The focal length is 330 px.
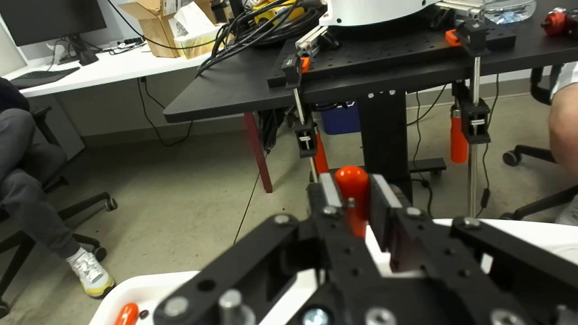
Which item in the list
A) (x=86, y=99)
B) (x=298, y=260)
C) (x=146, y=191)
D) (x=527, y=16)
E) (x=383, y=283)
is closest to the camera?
(x=383, y=283)

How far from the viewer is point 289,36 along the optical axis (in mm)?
598

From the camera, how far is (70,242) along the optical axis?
131.8 centimetres

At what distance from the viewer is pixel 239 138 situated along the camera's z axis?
2122mm

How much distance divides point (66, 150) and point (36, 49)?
2.342 feet

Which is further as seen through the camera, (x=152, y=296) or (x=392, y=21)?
(x=392, y=21)

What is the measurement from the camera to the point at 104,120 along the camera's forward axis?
94.58 inches

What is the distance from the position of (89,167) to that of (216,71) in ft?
7.192

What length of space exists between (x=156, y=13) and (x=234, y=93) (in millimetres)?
1052

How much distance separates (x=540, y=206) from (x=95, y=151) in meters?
2.763

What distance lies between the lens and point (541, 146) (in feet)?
4.797

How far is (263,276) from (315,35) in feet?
1.468

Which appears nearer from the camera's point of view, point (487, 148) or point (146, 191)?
point (487, 148)

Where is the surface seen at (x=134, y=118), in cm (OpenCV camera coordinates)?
(-108.4, -31.5, 234.3)

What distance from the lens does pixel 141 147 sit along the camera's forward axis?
7.876ft

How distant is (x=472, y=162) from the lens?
1.356 feet

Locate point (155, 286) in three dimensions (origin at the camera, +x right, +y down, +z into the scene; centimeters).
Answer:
(-13.5, 12.6, 33.6)

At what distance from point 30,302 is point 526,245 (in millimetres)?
1808

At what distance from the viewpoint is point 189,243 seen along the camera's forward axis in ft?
4.733

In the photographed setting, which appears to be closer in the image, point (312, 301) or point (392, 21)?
point (312, 301)

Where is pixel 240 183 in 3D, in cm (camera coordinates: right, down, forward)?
(-24.9, 10.9, 171.1)

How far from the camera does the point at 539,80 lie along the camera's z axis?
1.069 meters

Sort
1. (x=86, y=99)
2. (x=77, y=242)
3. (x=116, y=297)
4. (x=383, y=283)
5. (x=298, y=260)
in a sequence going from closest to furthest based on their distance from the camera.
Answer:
(x=383, y=283) → (x=298, y=260) → (x=116, y=297) → (x=77, y=242) → (x=86, y=99)
